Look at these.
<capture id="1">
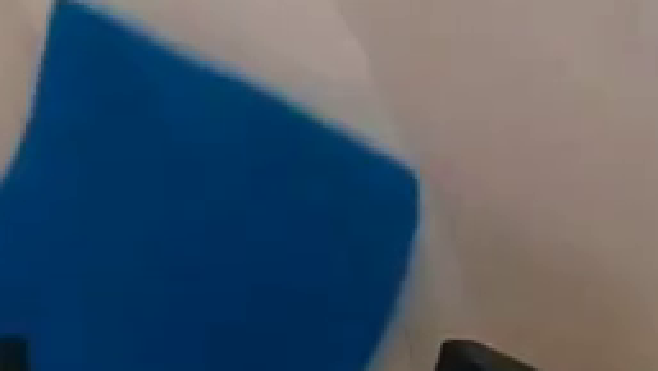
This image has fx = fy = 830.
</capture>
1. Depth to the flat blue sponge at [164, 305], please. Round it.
around 13 centimetres
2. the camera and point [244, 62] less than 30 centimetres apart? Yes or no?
yes
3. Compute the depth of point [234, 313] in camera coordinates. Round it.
around 13 centimetres
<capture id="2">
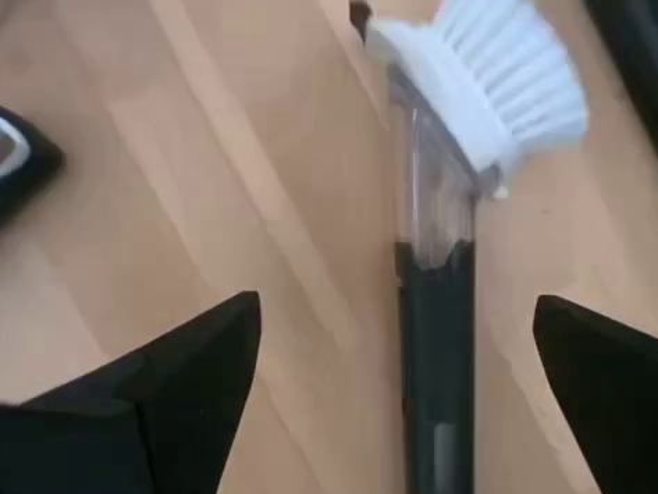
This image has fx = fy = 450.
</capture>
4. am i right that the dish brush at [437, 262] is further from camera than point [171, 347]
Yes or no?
yes
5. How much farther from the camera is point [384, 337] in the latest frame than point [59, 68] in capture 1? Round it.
6 centimetres
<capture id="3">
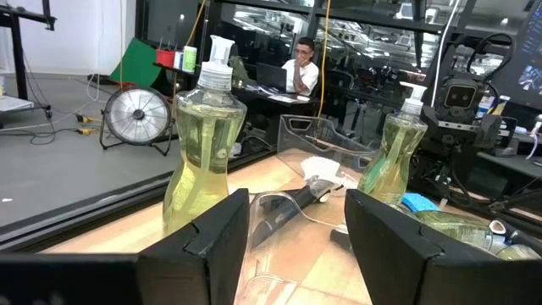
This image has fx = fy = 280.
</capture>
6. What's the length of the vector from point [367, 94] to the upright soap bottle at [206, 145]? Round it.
around 345 centimetres
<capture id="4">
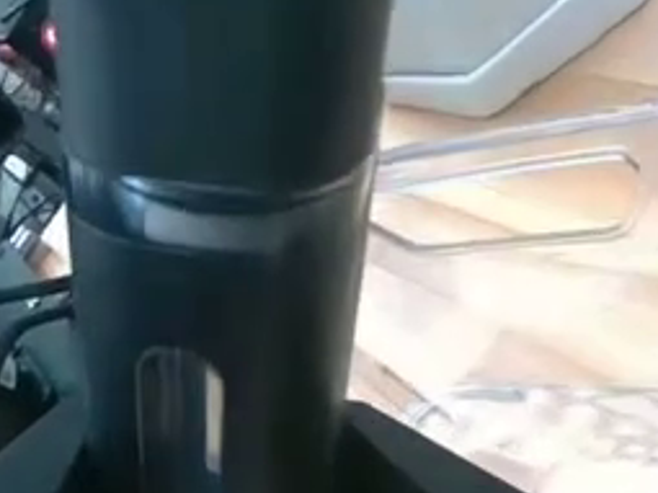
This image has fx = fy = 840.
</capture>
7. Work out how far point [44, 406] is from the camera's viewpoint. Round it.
around 41 centimetres
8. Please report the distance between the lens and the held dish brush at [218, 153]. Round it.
around 6 centimetres
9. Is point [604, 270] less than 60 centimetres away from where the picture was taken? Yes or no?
yes
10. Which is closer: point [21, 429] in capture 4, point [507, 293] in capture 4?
point [507, 293] in capture 4
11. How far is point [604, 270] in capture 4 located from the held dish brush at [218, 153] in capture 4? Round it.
around 24 centimetres
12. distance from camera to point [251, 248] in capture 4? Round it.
around 7 centimetres
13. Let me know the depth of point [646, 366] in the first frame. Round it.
around 14 centimetres
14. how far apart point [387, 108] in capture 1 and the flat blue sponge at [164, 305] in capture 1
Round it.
around 5 centimetres
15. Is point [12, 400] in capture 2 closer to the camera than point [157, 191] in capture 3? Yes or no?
yes
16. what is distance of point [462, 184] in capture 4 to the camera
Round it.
around 34 centimetres
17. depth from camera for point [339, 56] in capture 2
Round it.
around 18 centimetres
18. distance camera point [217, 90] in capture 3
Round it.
around 23 centimetres
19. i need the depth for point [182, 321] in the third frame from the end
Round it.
around 19 centimetres
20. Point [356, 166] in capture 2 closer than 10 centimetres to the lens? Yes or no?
no
